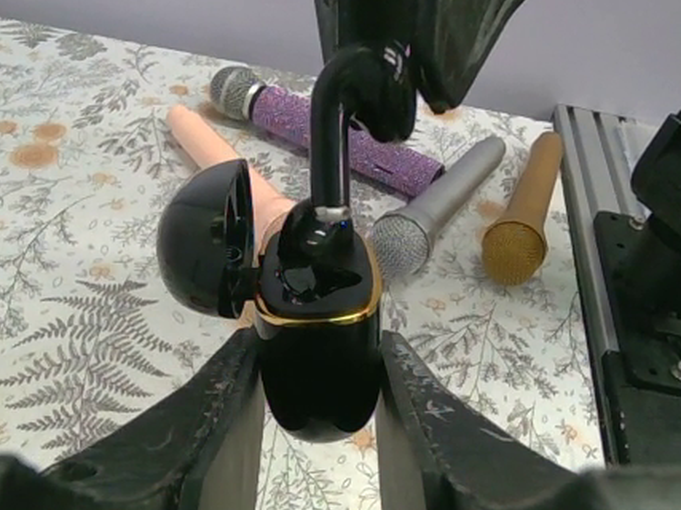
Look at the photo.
Depth reading at point column 637, row 464 in metres?
Answer:
0.426 m
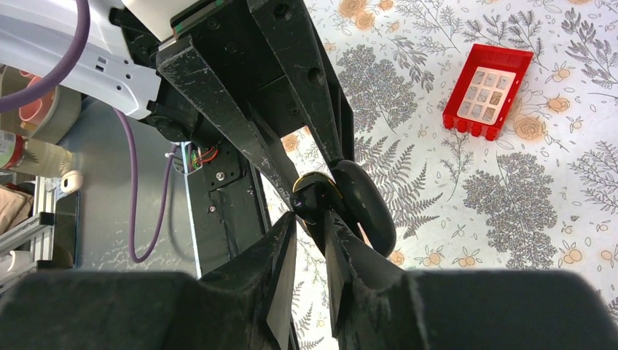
Depth reading at point column 238, row 95 in metres?
Answer:
0.174 m
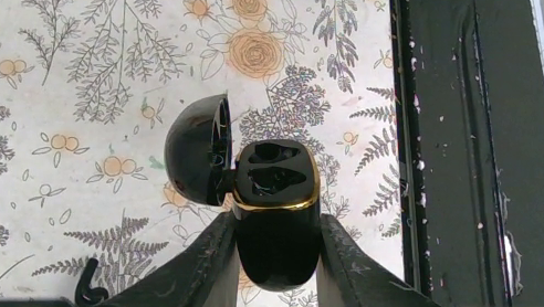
Depth reading at point column 100, row 270 in metres?
Answer:
0.284 m
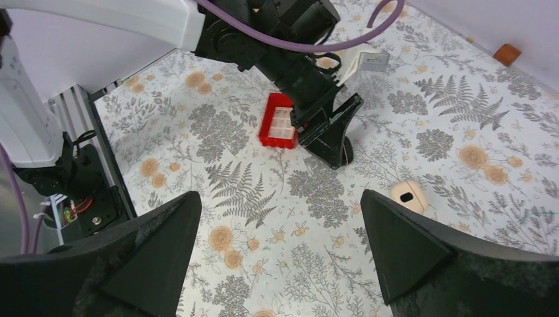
Depth reading at point column 198, row 49 in metres?
Answer:
0.311 m
